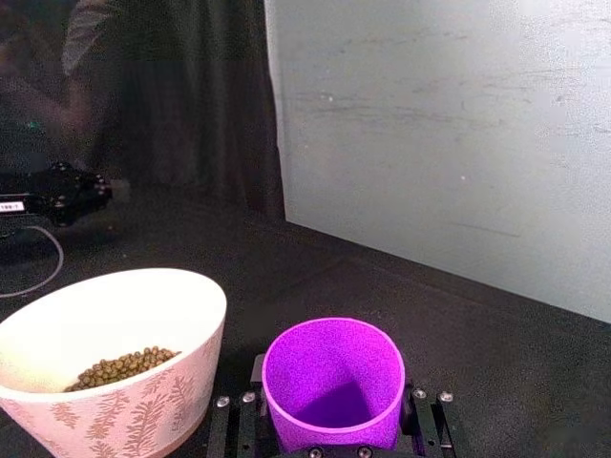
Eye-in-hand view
From the camera, how far is the bowl near (143, 409)?
Approx. 0.185 metres
From the camera, how far is the cup near (332, 383)?
Approx. 0.159 metres
From the camera, how far is the surface at (30, 292)?
Approx. 0.443 metres
From the camera, how far is the surface at (325, 242)?
Approx. 0.514 metres
